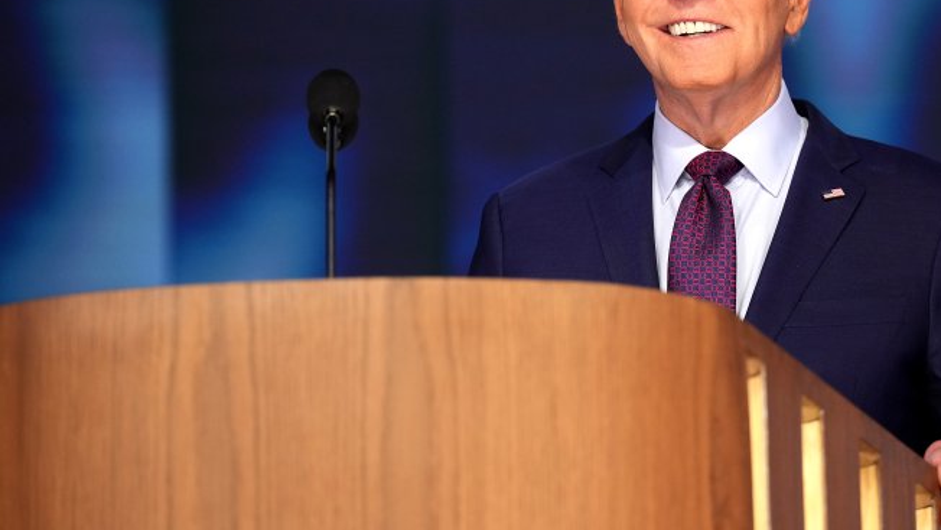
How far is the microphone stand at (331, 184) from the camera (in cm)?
549.0
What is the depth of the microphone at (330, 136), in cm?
569.1
